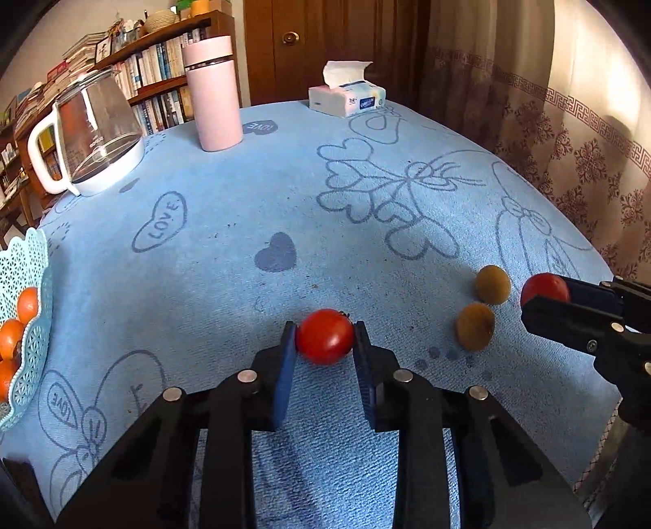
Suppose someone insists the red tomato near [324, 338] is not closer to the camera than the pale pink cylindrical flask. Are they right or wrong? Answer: wrong
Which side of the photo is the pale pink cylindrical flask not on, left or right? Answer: right
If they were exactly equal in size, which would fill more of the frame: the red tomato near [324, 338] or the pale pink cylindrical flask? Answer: the red tomato
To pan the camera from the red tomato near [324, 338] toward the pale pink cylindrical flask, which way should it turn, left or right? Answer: left
